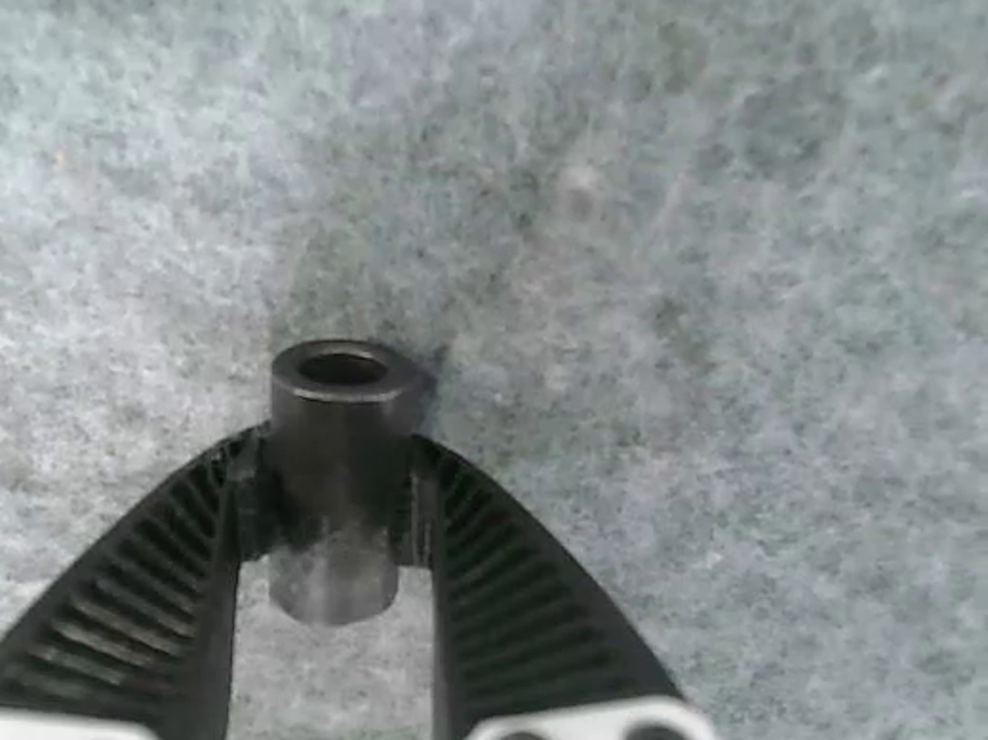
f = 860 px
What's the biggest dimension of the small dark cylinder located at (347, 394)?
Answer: Around 3.8 centimetres long.
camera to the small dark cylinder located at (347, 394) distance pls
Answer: About 10.3 centimetres.
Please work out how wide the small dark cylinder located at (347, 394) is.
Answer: Approximately 1.6 centimetres.
